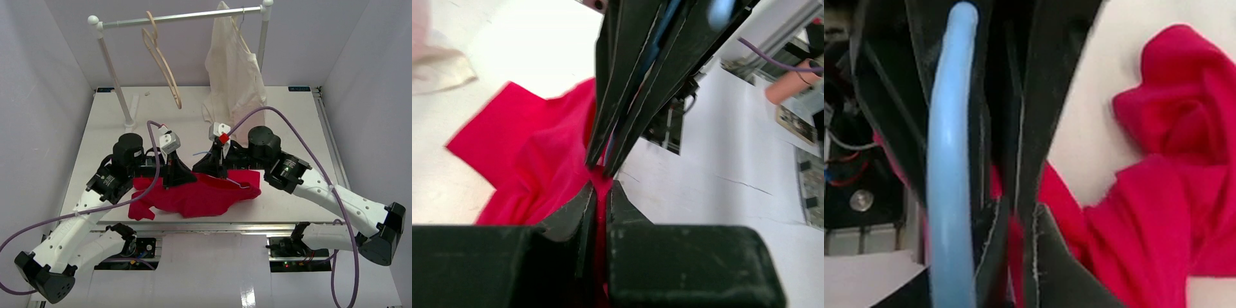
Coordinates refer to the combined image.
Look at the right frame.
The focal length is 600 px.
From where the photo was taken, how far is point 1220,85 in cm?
44.2

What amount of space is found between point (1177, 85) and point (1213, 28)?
135mm

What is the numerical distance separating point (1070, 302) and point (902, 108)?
99mm

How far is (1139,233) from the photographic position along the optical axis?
41.1 centimetres

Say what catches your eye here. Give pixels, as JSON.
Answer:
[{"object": "light-blue hanger", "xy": [946, 170]}]

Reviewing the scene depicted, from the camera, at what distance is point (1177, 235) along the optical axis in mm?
407

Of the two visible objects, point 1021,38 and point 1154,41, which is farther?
point 1154,41

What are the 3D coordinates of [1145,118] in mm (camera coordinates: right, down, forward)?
(93, -28, 479)

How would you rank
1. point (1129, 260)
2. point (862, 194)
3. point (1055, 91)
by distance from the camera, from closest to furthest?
point (1055, 91) → point (1129, 260) → point (862, 194)

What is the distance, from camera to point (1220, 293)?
443 millimetres

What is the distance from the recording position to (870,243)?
1.605 feet

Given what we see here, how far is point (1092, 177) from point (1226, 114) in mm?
126

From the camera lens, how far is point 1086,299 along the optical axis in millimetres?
88

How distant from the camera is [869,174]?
0.512 metres

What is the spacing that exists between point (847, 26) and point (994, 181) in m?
0.070

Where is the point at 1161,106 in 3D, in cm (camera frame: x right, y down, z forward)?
(10.5, -3.8, 47.7)

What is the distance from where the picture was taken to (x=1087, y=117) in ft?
1.746

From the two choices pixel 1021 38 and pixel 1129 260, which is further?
pixel 1129 260
